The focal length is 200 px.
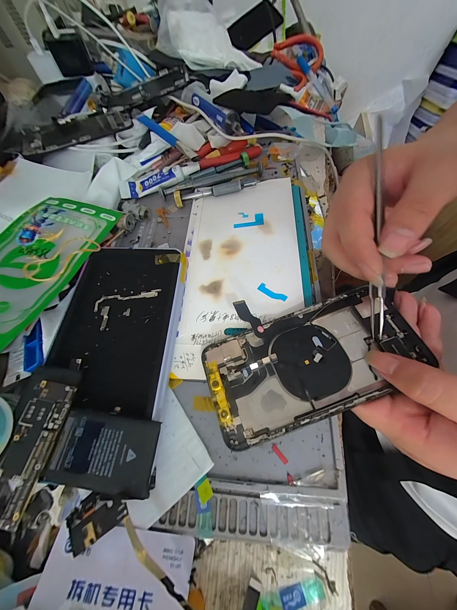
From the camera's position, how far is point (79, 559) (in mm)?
121

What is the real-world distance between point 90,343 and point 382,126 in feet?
3.568

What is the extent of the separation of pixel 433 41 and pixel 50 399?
3.861 feet

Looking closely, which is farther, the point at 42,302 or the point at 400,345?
the point at 42,302

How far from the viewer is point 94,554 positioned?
0.122m

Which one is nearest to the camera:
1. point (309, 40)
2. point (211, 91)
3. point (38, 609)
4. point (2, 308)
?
point (38, 609)

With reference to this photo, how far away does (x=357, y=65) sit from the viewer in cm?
64.2

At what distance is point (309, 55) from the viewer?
0.359 m

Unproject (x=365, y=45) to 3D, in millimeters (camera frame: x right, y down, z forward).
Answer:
(410, -774, 609)

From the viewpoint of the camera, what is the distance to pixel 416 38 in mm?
588

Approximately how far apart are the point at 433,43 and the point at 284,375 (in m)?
1.070

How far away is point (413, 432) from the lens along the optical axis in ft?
0.395

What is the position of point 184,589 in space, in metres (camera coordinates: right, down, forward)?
(-0.025, 0.161, 0.116)

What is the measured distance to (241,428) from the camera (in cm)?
14.5

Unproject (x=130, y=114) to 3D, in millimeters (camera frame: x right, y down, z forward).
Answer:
(-138, -268, 287)

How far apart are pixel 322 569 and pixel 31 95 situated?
2.230ft

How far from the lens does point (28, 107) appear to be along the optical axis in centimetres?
33.1

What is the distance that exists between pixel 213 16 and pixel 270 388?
26.05 inches

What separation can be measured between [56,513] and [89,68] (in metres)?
0.592

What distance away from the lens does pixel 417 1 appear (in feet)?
1.778

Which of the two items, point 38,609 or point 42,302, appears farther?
point 42,302

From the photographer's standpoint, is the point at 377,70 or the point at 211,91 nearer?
the point at 211,91

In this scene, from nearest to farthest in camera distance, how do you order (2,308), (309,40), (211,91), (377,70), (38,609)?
(38,609) < (2,308) < (211,91) < (309,40) < (377,70)
